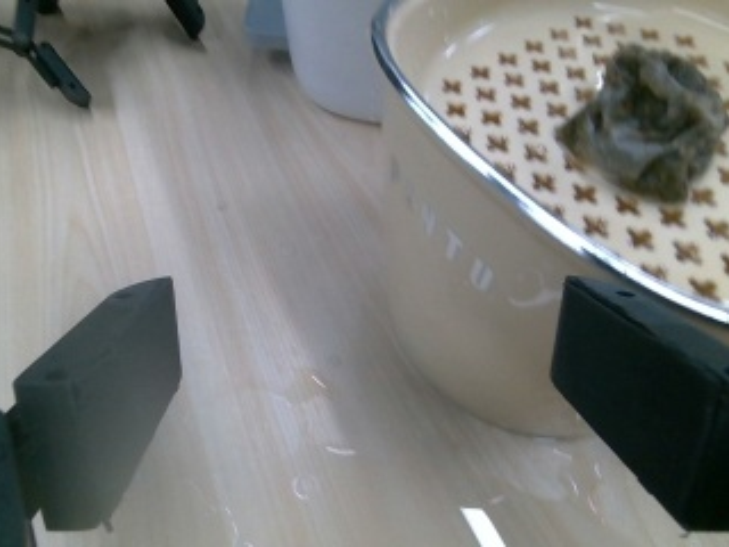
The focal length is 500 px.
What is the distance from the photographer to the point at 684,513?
0.07m

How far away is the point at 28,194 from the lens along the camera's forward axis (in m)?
0.27

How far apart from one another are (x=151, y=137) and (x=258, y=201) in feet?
0.29

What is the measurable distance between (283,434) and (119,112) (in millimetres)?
236

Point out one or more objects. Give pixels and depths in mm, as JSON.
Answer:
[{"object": "perforated insert", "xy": [504, 115], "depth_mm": 160}, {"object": "table", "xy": [320, 388], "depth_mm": 216}]

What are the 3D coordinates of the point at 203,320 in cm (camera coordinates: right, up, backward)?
(-7.7, -2.2, -23.1)

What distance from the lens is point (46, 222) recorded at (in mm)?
259

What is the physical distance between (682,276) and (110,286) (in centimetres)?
23.4

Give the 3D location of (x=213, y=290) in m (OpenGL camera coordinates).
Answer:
(-0.075, -0.008, -0.240)

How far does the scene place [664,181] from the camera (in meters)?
0.14

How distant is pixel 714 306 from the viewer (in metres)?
0.09

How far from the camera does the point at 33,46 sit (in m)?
0.28

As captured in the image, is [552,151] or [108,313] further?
[552,151]

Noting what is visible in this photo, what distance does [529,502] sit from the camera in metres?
0.20

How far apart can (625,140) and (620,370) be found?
0.285ft

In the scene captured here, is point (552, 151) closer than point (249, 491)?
Yes

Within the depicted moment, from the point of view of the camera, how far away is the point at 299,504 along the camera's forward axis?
0.19 meters

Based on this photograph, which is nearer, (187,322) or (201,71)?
(187,322)
